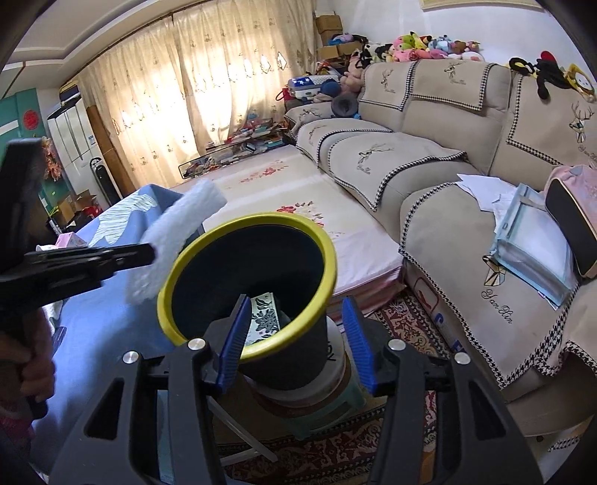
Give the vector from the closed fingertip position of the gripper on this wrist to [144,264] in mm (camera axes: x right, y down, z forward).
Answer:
(-131, -19, 35)

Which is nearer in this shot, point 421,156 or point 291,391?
point 291,391

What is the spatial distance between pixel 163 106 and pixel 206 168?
41.10 inches

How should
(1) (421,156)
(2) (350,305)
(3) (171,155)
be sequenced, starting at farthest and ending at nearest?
(3) (171,155) → (1) (421,156) → (2) (350,305)

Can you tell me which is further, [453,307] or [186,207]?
[453,307]

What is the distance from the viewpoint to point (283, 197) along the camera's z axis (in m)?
1.43

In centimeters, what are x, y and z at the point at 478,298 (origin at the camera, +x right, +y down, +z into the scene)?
(45.1, 13.5, 42.1)

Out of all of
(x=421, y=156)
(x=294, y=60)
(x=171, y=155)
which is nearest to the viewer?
(x=421, y=156)

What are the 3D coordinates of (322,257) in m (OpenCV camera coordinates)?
(0.032, 0.016, 0.283)

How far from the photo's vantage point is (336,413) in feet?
1.74

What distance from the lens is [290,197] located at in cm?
140.8

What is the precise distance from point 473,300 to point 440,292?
0.14 metres

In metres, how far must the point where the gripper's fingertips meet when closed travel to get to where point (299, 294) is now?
0.26

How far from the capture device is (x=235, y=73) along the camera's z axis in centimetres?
208.8

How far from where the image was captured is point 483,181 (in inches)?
24.15

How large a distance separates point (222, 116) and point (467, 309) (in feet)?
9.60

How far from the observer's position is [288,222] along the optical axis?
0.33 metres

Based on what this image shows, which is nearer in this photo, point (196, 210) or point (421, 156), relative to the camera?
point (196, 210)

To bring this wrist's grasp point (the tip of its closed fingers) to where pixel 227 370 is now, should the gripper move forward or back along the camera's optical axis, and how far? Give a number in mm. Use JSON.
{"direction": "back", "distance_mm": 61}

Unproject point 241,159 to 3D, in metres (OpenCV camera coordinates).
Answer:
(-0.593, -0.927, 2.338)

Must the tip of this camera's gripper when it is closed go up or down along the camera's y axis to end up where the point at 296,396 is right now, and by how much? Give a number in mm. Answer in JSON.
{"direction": "down", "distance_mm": 250}

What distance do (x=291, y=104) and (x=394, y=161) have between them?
1.66 meters

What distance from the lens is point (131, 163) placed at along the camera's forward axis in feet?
7.47

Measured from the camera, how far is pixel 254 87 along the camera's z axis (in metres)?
2.26

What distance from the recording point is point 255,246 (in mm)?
373

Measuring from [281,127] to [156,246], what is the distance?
2.58m

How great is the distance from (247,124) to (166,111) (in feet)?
3.47
